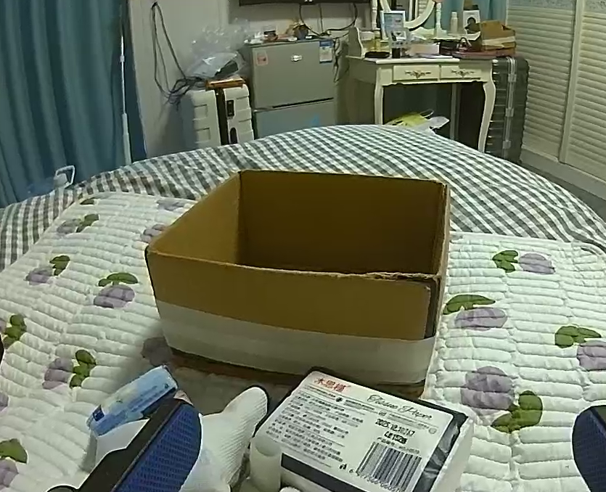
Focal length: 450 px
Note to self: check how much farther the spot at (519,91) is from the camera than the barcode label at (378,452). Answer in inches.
83.1
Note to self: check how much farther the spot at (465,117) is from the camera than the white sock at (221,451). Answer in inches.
89.5
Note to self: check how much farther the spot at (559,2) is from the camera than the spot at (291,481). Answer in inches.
71.0
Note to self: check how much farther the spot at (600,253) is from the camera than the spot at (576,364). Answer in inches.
5.1
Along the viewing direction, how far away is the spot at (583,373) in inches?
12.3
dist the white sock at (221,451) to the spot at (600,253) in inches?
18.5
